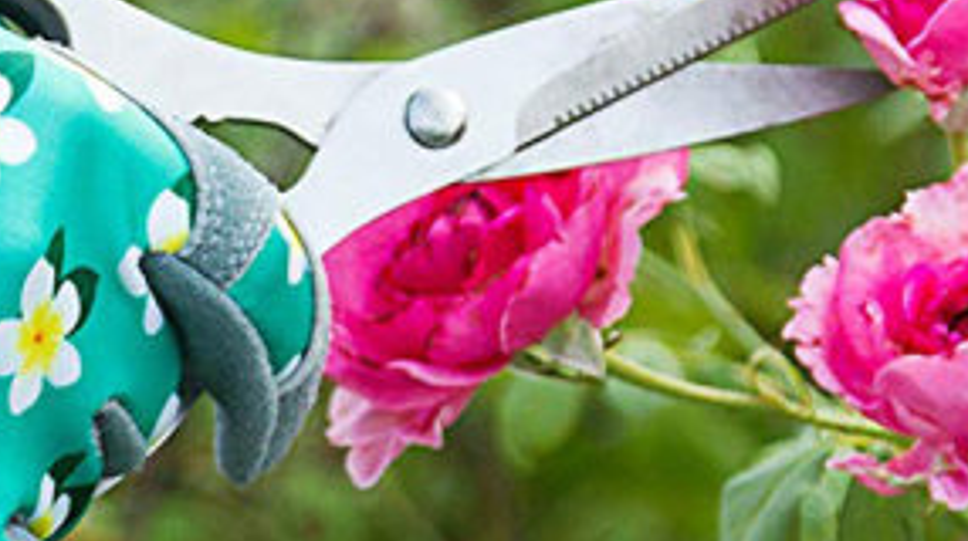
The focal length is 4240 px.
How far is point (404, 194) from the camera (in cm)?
64.7
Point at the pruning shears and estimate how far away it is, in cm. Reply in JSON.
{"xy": [438, 92], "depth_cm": 64.8}
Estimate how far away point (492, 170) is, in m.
0.65
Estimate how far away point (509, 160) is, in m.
0.65
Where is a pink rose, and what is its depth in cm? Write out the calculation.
Position in the image: (475, 292)
Endpoints: (333, 397), (682, 153)
Size in the image = √((682 − 333)² + (397 − 153)²) = 426 px
Physical size ≈ 6.4 cm
Distance from the camera = focal length × physical size / size in the image = 4240 × 6.4 / 426 = 63.7 cm
